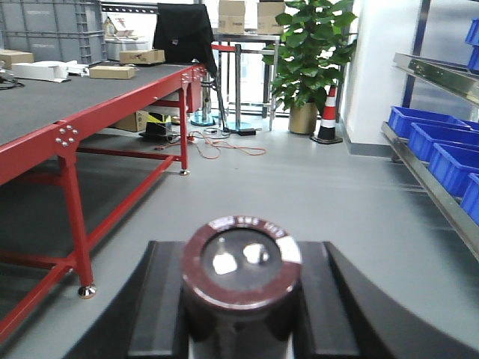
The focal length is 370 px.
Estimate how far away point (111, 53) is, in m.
2.84
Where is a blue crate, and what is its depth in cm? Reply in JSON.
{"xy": [403, 116], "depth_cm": 268.6}
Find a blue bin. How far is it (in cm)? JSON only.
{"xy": [424, 134], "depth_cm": 224.2}
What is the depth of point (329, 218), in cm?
224.4
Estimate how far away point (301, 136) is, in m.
3.70
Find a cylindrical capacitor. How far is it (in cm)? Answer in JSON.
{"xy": [242, 261], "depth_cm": 9.0}
